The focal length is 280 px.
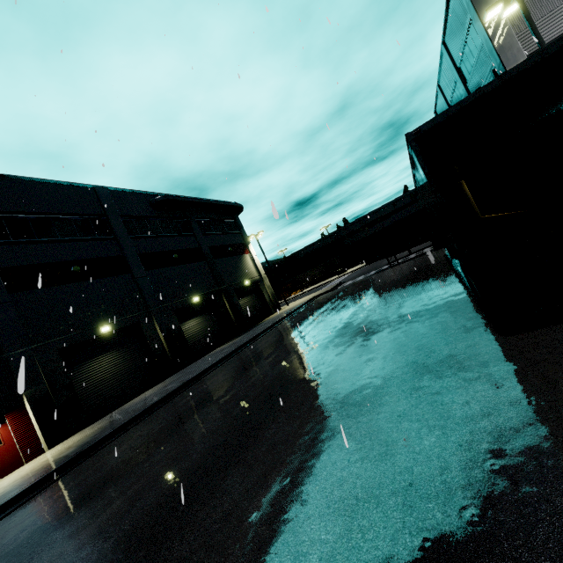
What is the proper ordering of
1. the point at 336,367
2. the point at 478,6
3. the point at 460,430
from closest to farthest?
the point at 460,430 < the point at 336,367 < the point at 478,6

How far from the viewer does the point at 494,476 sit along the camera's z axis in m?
2.65

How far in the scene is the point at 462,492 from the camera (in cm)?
264

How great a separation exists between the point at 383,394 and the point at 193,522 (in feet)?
11.5

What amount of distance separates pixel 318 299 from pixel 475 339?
22.9 metres

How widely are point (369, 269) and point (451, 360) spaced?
3346cm

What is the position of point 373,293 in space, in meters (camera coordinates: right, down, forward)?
(5.36, 0.69, 16.42)

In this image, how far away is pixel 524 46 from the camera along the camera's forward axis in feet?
50.5

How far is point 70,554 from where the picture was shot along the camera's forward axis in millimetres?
4574

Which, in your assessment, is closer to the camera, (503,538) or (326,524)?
(503,538)

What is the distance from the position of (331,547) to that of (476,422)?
217 cm

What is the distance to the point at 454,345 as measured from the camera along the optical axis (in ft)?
18.3

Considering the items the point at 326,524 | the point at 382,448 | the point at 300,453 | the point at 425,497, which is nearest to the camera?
the point at 425,497

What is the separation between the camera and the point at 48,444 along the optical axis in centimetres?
1323

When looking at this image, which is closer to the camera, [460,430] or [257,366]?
[460,430]

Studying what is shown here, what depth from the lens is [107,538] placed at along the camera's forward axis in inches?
179

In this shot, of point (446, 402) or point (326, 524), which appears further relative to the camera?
point (446, 402)

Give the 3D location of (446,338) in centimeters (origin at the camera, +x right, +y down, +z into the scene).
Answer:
(355, 122, 605)

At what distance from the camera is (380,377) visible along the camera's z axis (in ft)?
18.6

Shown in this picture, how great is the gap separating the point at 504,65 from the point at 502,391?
20.5 metres

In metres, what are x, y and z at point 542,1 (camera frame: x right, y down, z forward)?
(13.73, -14.75, 14.82)

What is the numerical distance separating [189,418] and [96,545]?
14.6ft

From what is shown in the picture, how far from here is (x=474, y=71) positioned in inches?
798
